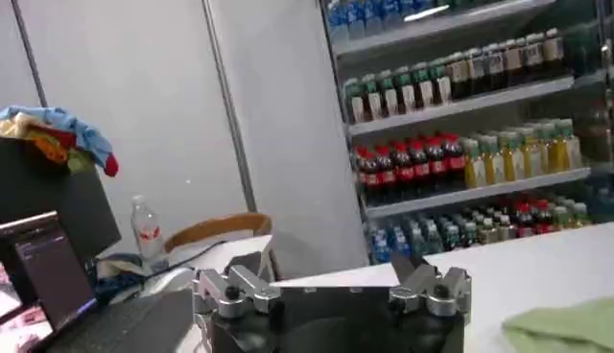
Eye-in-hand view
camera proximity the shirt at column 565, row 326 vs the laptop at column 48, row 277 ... the shirt
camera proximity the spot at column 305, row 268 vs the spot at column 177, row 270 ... the spot at column 177, row 270
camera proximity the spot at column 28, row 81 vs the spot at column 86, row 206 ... the spot at column 86, row 206
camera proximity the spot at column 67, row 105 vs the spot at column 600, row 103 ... the spot at column 600, row 103
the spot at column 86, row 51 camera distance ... 196.4 cm
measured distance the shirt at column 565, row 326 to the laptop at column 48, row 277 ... 81.0 cm
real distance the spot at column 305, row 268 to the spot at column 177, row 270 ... 133.6 cm
